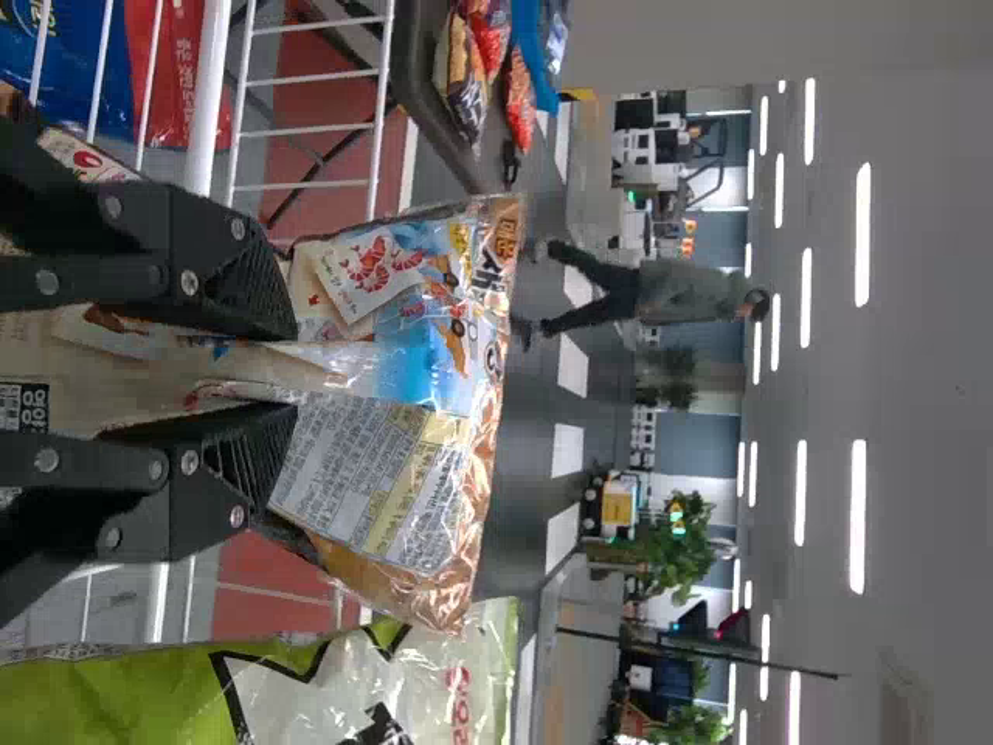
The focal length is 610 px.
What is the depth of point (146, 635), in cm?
29.4
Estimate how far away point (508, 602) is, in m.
0.258
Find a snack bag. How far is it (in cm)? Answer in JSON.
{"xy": [522, 115], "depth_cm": 143.6}
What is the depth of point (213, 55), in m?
0.304
